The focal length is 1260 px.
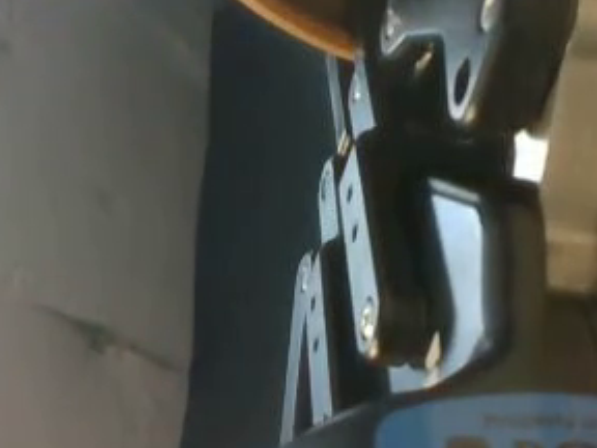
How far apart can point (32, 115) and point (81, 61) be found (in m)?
0.314

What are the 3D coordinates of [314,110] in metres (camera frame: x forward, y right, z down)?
(2.672, 0.033, -0.240)

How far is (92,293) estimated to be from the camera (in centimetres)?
252.7

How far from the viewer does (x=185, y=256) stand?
9.136 feet

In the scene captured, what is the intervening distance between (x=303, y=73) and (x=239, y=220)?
0.374 m

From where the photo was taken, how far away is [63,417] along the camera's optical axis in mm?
2256

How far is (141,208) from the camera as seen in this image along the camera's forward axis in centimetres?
281.3

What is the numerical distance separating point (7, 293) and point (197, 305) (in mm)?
467

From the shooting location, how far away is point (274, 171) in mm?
2705

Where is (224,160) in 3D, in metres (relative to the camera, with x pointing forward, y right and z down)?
(3.013, -0.177, -0.152)

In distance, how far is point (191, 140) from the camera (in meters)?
3.120

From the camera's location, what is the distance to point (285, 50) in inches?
118.11

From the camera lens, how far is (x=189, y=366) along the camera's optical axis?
2.565m

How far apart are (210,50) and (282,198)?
101.5 centimetres

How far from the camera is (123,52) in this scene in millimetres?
3219

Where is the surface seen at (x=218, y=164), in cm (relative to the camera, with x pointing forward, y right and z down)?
(304.1, -19.3, -14.3)

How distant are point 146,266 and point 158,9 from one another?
105.8 cm

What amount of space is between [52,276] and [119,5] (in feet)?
3.696
